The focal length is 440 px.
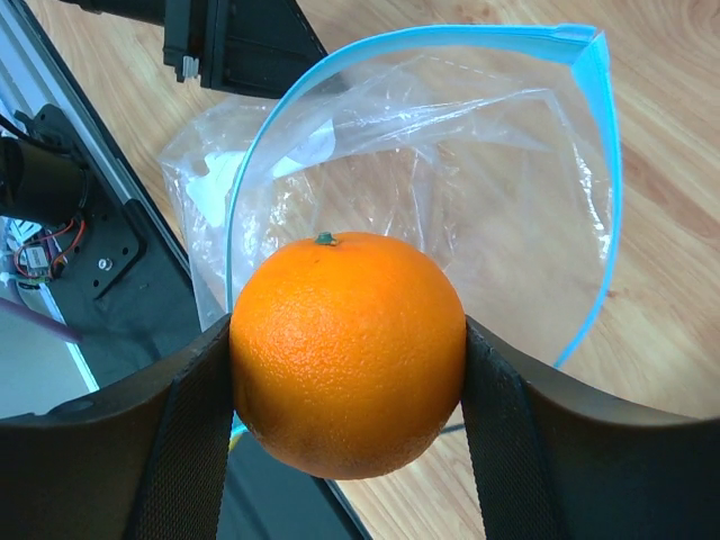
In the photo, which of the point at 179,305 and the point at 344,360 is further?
the point at 179,305

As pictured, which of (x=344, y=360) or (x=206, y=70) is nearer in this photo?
(x=344, y=360)

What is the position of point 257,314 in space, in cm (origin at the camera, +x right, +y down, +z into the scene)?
(-2.6, 1.2, 11.5)

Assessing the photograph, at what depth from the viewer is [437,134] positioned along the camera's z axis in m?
0.29

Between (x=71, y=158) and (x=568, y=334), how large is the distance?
0.42 metres

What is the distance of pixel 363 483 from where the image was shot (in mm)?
280

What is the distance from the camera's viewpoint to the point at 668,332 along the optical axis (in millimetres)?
232

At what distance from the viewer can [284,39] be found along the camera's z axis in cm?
23.1

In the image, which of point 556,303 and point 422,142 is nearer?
point 556,303

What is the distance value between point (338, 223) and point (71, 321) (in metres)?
0.26

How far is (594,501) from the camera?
64 mm

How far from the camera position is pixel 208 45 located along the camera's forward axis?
0.696 feet

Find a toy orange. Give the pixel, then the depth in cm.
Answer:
(347, 349), 10.5 cm

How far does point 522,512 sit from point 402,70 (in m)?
0.28

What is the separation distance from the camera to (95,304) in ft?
1.22

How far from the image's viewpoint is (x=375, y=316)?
0.352ft

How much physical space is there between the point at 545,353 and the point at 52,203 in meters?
0.39

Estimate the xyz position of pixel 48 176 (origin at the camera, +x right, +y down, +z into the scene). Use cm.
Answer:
(-24.5, -7.4, 34.5)
